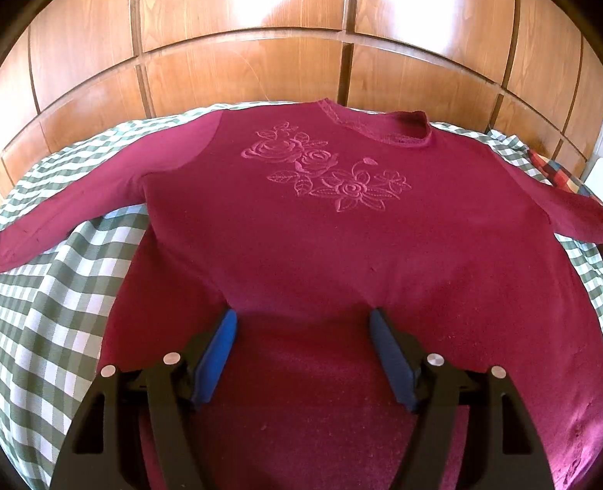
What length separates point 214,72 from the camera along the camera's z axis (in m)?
0.32

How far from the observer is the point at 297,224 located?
0.14 m

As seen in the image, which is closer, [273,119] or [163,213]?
[163,213]

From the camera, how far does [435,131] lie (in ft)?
0.85

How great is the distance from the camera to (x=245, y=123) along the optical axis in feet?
0.71

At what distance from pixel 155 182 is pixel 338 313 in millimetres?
153

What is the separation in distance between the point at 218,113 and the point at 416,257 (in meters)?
0.25

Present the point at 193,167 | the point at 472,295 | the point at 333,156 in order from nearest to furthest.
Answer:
the point at 472,295, the point at 193,167, the point at 333,156

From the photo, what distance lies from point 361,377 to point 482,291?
0.10m

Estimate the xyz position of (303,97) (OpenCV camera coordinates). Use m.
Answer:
(0.003, -0.272, 0.377)

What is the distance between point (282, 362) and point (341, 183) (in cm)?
12.7

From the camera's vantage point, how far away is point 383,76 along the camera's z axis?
13.36 inches

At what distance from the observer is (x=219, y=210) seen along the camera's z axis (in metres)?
0.14

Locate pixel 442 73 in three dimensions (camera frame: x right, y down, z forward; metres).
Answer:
(0.278, -0.344, 0.316)

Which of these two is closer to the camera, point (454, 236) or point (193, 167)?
point (454, 236)

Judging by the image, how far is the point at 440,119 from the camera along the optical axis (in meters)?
0.40

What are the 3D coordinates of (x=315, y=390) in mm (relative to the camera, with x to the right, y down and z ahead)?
(6, 59, 84)

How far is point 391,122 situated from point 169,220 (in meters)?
0.29

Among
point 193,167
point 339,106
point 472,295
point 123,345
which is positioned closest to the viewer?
point 123,345

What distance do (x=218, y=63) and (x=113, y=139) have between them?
0.22 m

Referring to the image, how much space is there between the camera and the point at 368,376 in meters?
0.09

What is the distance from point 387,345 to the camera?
86 millimetres

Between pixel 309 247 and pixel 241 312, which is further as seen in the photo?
pixel 309 247
